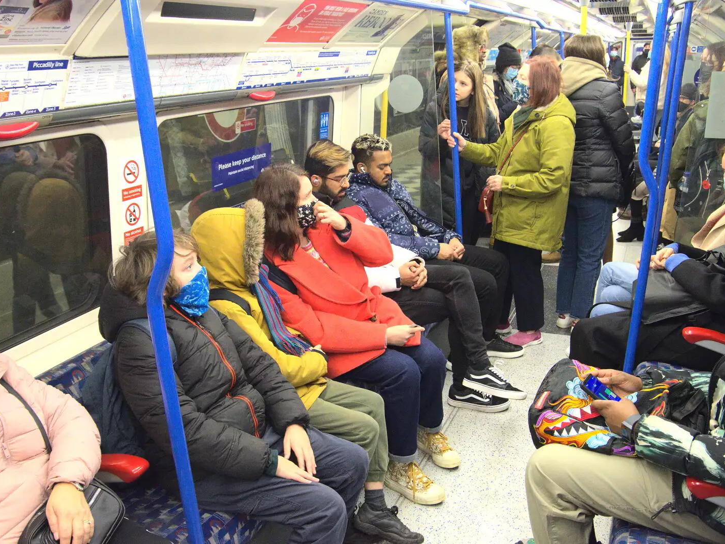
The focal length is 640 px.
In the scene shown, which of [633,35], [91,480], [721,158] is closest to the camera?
[91,480]

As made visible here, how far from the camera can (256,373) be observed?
2477mm

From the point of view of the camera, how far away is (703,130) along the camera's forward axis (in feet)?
12.3

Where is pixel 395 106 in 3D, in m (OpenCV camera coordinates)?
(0.25, -1.26, 4.90)

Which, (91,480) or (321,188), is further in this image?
(321,188)

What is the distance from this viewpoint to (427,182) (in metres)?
4.63

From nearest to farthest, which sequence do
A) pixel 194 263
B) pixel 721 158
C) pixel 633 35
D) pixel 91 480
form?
1. pixel 91 480
2. pixel 194 263
3. pixel 721 158
4. pixel 633 35

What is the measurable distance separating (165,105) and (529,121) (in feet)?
7.56

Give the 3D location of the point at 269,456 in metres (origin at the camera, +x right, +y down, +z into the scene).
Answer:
(-0.32, 0.63, 2.19)

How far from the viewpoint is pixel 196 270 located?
2275mm

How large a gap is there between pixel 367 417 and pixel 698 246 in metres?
2.07

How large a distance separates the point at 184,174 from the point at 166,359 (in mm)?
1888

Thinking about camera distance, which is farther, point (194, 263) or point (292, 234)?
point (292, 234)

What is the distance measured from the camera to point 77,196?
106 inches

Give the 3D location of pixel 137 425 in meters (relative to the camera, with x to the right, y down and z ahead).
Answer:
(-0.78, 0.53, 2.21)

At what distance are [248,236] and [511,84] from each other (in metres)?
4.32

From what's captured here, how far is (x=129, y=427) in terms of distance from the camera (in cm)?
218

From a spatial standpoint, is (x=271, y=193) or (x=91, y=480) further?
(x=271, y=193)

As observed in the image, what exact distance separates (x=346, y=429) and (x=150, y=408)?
2.80 feet

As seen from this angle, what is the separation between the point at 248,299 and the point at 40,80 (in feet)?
3.70

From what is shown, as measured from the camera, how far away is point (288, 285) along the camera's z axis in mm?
2988

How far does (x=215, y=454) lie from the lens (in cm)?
212

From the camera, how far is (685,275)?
3005 millimetres
